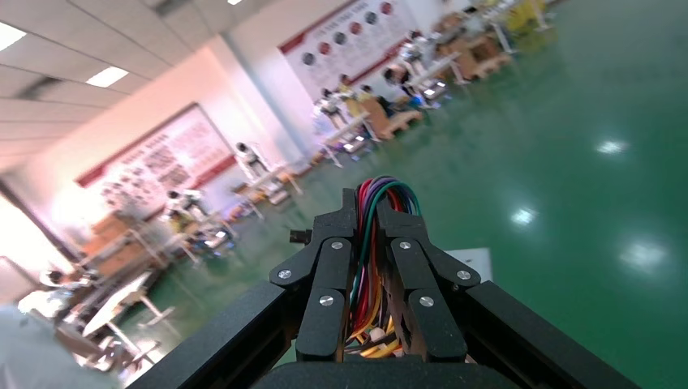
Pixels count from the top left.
- the surface at (323, 340) distance from viewpoint (cm): 8
- the surface at (333, 318) camera distance (cm): 9
